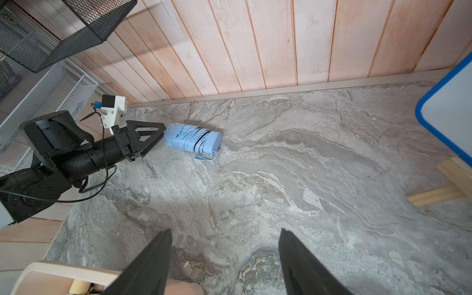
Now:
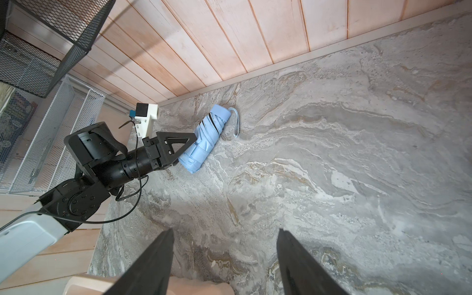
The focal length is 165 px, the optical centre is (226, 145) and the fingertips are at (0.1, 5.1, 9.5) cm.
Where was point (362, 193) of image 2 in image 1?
[326, 210]
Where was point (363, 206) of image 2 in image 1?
[326, 221]
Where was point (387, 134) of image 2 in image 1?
[350, 163]
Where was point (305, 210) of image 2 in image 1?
[278, 220]
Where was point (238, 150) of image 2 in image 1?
[225, 159]
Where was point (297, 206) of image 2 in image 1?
[272, 215]
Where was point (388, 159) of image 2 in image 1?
[349, 184]
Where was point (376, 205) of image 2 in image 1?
[336, 221]
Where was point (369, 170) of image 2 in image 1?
[333, 191]
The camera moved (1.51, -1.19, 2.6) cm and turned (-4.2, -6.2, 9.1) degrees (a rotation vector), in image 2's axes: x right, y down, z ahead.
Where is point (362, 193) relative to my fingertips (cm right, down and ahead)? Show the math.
In image 1: (326, 210)
Lens distortion: small, but non-square pixels can throw off triangulation
Depth ≈ 22.1 cm
Right of the camera ≈ 18.3 cm
Down from the camera ≈ 6.0 cm
From the fingertips = (right, down, depth) − fingertips = (18.3, 6.0, 22.1) − (0.1, 5.1, 9.5) = (18.2, 0.9, 12.6) cm
Is that point where the fingertips would close? no
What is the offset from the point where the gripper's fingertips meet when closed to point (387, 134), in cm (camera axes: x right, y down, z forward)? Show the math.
In image 1: (350, 163)
Lens distortion: small
With the camera's turn undone = (350, 163) rotated by (4.2, 6.2, -9.1) degrees = (381, 129)
Parallax in x = 381 − 387 = -6 px, too small to triangulate
Depth ≈ 22.6 cm
Right of the camera = (x − centre x) × depth ÷ focal length = (387 − 226) × 22.6 ÷ 165 = 22.1 cm
Down from the camera = (y − centre y) × depth ÷ focal length = (134 − 145) × 22.6 ÷ 165 = -1.5 cm
From the fingertips = (right, down, depth) − fingertips = (22.1, -1.5, 22.6) − (0.1, 5.1, 9.5) = (22.0, -6.6, 13.1) cm
Is that point where the fingertips would close? no
